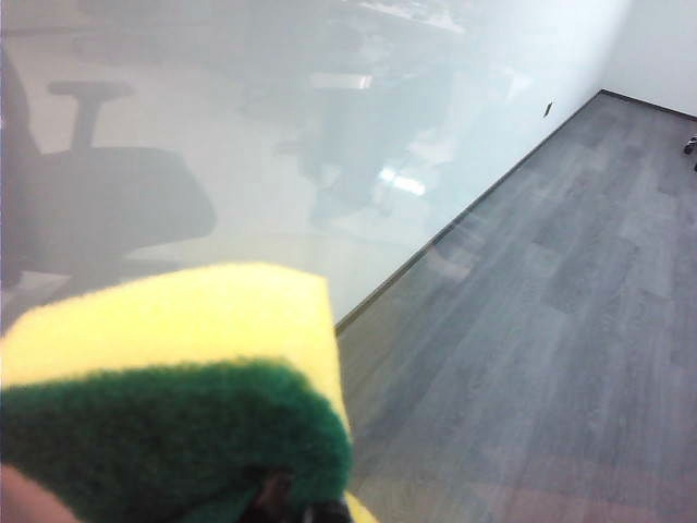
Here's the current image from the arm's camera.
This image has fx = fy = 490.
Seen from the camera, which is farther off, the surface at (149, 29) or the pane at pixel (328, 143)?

pane at pixel (328, 143)

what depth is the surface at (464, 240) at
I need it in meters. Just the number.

2.346

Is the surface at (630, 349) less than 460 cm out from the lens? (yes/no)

yes

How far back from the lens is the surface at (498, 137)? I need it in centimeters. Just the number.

234.4

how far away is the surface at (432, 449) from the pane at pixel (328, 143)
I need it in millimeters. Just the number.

868

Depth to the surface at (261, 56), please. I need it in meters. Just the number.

0.760

